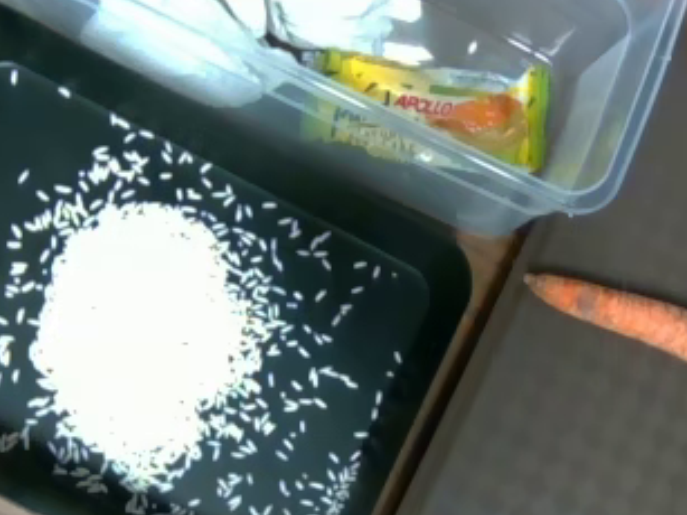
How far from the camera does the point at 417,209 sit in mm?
380

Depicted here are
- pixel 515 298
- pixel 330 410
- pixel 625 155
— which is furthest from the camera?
pixel 515 298

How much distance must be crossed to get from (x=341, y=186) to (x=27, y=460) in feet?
0.638

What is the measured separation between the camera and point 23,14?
1.138 feet

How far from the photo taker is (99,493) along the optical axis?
328 mm

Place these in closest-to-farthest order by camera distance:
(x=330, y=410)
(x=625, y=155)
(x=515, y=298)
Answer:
1. (x=625, y=155)
2. (x=330, y=410)
3. (x=515, y=298)

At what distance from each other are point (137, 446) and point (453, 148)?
0.196 m

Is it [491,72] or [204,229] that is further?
[491,72]

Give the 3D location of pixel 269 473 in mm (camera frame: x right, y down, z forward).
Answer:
(-35, 103, 340)

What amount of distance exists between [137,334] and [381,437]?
0.127m

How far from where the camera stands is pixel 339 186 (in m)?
0.362

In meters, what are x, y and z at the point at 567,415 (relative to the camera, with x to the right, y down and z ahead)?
(0.116, 0.082, 0.370)

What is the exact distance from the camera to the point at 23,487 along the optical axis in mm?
322

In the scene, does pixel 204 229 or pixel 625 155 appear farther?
pixel 204 229

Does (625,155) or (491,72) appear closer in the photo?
(625,155)

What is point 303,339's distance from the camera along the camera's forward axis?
356 mm

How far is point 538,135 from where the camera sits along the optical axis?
1.257 feet

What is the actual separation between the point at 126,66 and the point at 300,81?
112 mm

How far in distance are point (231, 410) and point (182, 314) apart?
52mm

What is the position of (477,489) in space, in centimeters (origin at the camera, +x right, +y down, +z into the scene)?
(6.7, 11.6, 35.4)

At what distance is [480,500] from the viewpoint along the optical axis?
0.353 metres

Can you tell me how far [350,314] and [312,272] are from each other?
0.093ft

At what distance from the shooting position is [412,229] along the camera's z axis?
0.362m
